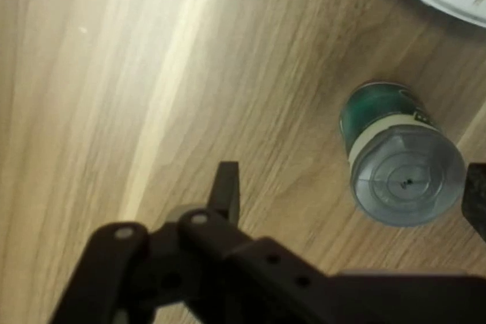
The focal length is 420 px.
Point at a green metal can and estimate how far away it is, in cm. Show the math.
Position in the image: (406, 161)
Edges: (352, 188), (434, 124)
Span in pixels = √((434 - 352)² + (188 - 124)²) = 104 px
Actual span ≈ 4.2 cm
Depth = focal length · actual span / span in pixels = 420 · 4.2 / 104 = 17.0 cm
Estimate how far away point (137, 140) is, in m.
0.245
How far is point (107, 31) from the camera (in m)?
0.221
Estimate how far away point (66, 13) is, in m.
0.219
